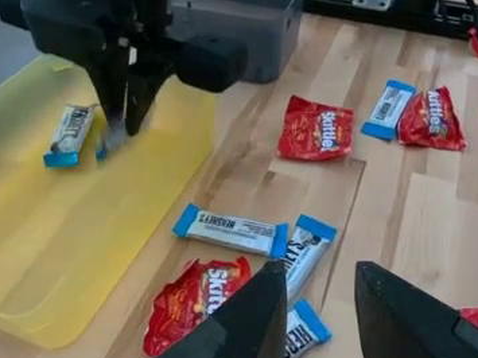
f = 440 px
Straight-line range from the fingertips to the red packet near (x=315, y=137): 34 cm.
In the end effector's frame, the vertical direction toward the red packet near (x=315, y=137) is down.
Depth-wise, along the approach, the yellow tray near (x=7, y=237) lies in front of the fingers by 23 cm.
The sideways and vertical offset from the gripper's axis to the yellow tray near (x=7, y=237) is 24 cm left and 9 cm down.
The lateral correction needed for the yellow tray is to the left.
